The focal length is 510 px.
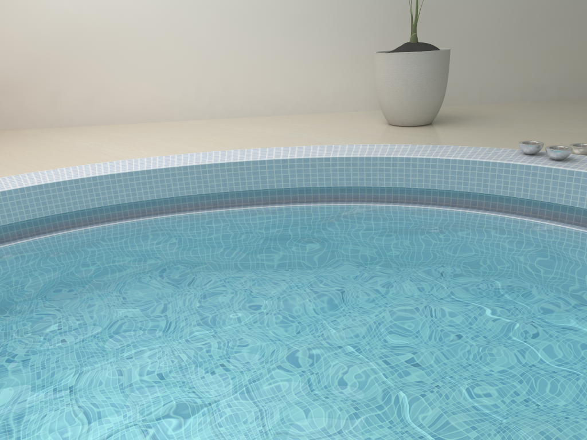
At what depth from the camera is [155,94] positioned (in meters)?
5.49

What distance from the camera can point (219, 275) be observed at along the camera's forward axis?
8.18 feet

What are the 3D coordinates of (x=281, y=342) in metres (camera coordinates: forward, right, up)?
(1.92, -0.05, -0.47)

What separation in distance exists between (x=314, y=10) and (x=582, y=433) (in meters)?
4.74

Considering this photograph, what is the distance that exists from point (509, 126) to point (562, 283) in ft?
8.09

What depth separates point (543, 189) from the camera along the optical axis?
286cm

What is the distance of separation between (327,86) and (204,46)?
136 cm

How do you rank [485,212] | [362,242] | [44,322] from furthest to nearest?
[485,212] → [362,242] → [44,322]

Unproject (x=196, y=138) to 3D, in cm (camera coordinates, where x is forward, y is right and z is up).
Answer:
(458, -88, 74)

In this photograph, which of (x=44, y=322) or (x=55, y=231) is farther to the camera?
(x=55, y=231)

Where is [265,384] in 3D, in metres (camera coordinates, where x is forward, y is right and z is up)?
(1.70, -0.09, -0.55)

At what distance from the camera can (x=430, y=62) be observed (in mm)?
4260

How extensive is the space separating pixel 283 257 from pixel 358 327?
76cm

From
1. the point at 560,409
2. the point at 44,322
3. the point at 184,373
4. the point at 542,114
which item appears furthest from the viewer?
the point at 542,114

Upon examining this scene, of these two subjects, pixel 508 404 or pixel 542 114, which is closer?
pixel 508 404

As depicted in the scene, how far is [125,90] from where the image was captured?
216 inches

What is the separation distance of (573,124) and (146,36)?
4.17 metres

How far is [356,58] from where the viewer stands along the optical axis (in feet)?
17.7

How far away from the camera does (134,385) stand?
1732 mm

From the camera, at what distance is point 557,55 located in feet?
17.8

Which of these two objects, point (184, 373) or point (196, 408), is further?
point (184, 373)

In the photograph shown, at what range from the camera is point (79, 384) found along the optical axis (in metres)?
1.75

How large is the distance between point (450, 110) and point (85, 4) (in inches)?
154
